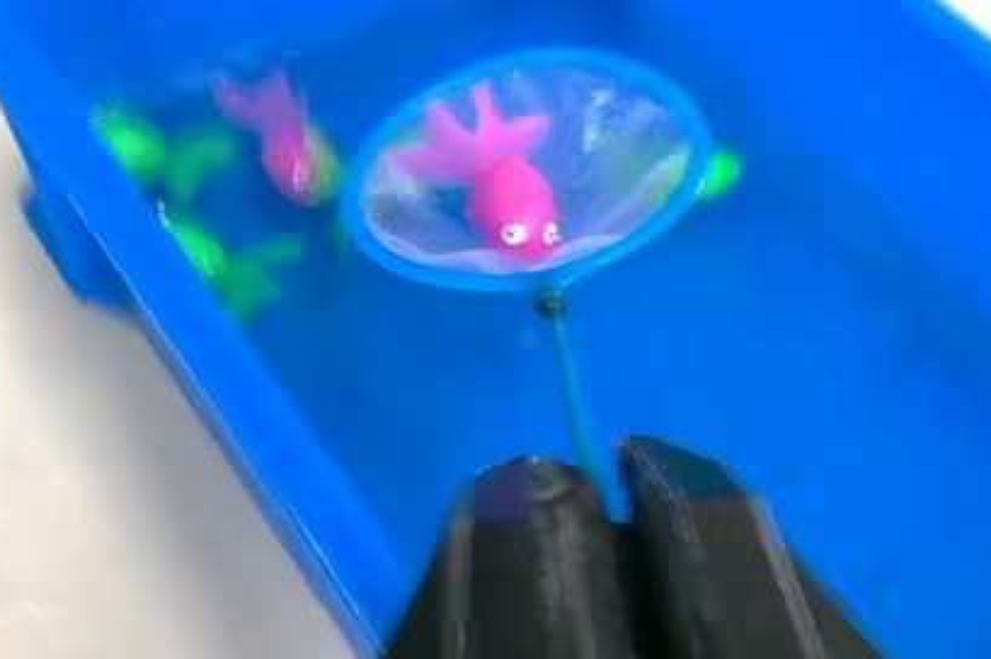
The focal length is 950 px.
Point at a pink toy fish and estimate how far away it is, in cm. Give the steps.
Pixel: (510, 207)
Endpoints: (467, 208), (540, 117)
Apparent size = √((540 - 467)² + (208 - 117)²) = 117 px
Physical size ≈ 2.5 cm
Depth = focal length × physical size / apparent size = 950 × 2.5 / 117 = 20.3 cm
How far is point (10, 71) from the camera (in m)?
0.187
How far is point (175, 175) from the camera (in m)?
0.237
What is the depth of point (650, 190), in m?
0.190
